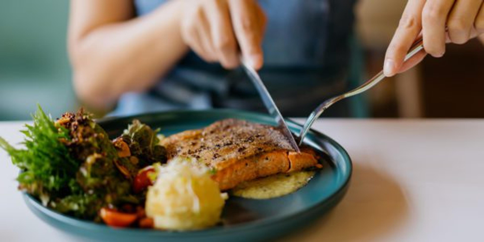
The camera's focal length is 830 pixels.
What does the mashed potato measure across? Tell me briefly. The width across the mashed potato works out to 5.3 cm.
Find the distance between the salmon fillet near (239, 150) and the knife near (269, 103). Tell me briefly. As the crow flies, the salmon fillet near (239, 150) to the knife near (269, 103) is 11.2 cm.
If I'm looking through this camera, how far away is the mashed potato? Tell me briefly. The mashed potato has a depth from the camera of 54.9 cm.
